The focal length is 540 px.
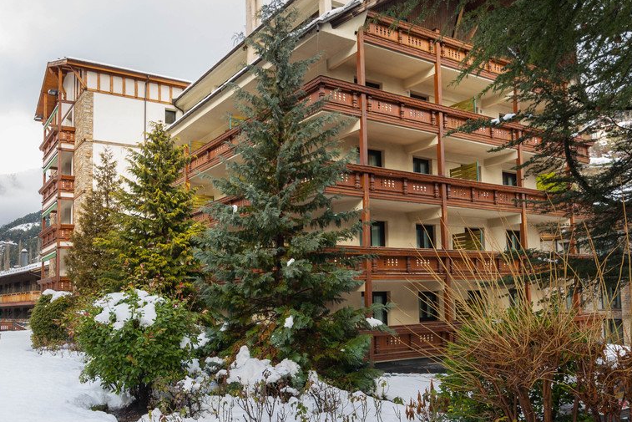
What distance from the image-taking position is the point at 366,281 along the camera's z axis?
17919 millimetres

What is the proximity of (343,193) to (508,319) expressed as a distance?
12542mm

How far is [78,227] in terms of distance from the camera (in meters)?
29.4

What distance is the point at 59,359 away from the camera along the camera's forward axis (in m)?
16.6

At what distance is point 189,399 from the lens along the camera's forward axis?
8.76 m

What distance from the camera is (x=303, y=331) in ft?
36.0

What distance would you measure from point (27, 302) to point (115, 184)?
25.9m

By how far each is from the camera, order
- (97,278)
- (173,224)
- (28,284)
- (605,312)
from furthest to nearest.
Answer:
(28,284)
(97,278)
(173,224)
(605,312)

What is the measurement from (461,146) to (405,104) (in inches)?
184

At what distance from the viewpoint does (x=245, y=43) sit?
12630 mm

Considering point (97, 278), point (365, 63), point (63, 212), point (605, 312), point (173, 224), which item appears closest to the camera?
point (605, 312)

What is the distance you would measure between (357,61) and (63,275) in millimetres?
20979

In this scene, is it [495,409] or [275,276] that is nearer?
[495,409]

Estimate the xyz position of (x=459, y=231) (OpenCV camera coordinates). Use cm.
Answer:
(594, 85, 2454)

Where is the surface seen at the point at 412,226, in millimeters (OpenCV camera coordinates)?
(3752, 618, 23065)

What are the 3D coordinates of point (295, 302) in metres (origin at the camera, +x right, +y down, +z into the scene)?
(-0.48, 1.87, 11.21)

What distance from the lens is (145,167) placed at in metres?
15.8

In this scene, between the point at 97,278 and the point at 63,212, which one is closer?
the point at 97,278

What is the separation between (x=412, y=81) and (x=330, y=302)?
1426 cm

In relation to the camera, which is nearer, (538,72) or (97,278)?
(538,72)

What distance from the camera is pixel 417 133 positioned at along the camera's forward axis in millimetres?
21815

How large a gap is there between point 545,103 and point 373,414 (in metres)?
7.69

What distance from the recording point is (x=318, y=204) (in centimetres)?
1185
